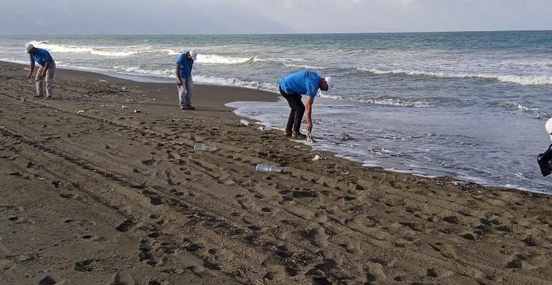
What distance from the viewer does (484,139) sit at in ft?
29.0

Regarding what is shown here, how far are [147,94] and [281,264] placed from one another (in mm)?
11673

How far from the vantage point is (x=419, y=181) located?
20.3 feet

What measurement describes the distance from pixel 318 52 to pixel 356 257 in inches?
1391

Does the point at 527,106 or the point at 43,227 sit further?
the point at 527,106

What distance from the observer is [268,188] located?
18.9 ft

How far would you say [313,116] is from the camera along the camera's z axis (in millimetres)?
11375

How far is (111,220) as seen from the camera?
15.2ft

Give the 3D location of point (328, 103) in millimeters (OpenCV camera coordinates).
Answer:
(1372, -1016, 13485)

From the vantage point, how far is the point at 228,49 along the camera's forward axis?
4588 centimetres

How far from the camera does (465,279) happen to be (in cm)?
366

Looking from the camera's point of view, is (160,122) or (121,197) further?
(160,122)

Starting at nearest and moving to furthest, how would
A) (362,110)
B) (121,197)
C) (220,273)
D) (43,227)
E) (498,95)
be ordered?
(220,273) → (43,227) → (121,197) → (362,110) → (498,95)

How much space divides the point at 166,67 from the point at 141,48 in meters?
27.6

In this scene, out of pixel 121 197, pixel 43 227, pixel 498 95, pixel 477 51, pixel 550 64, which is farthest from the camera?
pixel 477 51

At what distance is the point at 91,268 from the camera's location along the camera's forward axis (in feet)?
12.1

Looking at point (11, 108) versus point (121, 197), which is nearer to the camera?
point (121, 197)

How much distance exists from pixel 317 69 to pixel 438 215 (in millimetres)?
19214

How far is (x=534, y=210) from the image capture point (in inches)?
205

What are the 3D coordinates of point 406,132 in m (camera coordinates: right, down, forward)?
(2.41, -0.18, 9.44)

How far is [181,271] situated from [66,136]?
5.24 metres

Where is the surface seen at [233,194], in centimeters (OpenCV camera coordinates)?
(-45, 56, 551)

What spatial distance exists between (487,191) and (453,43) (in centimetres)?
4317
